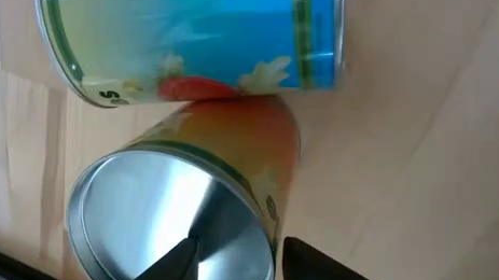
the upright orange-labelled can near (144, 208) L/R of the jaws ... left
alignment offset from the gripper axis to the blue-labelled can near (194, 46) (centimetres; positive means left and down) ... 1.4, -6.0
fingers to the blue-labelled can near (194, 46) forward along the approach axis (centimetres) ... 1.8
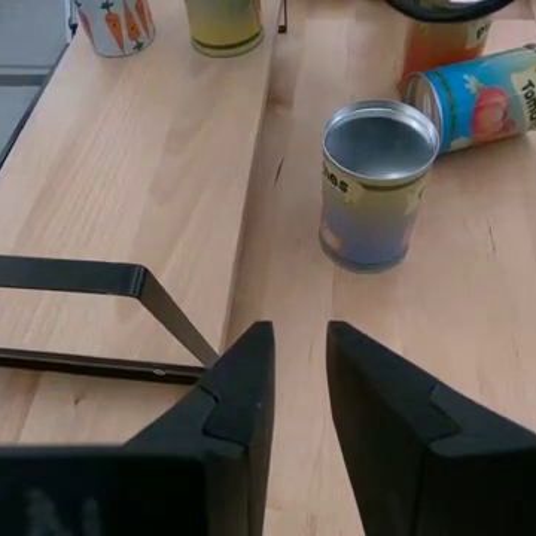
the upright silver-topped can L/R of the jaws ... right
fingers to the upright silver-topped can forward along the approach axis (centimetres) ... 17.3
